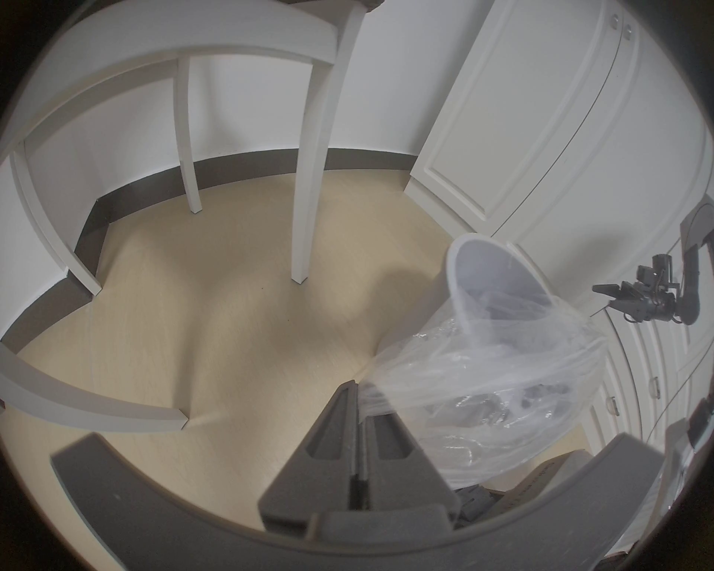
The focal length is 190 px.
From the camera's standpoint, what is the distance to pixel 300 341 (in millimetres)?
322

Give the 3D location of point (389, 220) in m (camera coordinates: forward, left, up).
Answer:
(0.613, -0.112, 0.216)

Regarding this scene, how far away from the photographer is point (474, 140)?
1.483ft

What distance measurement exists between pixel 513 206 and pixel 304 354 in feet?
2.220

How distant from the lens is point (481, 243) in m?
0.222

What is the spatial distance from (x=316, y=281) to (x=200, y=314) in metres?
0.235

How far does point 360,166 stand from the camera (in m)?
0.782

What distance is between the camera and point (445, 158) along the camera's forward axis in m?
0.557

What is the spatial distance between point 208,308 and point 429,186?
77.4 cm

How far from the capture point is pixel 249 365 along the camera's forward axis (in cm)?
27.3

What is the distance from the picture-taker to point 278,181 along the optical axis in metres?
0.581

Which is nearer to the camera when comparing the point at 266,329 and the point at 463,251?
the point at 463,251

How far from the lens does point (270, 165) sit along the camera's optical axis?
556mm

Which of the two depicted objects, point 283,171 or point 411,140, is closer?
point 283,171

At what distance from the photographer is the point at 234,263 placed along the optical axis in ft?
1.198

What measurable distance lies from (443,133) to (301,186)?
61.8 centimetres

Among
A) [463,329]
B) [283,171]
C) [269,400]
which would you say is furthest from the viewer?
[283,171]

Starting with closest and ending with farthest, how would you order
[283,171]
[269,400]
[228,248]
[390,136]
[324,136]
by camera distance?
1. [324,136]
2. [269,400]
3. [228,248]
4. [283,171]
5. [390,136]

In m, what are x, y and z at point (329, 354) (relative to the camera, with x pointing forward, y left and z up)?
(0.324, 0.047, -0.121)

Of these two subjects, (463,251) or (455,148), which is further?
(455,148)

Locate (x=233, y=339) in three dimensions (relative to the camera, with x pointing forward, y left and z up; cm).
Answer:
(28.6, 20.8, -9.1)

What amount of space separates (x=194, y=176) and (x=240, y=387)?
1.573 ft

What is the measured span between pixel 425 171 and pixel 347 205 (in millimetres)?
340
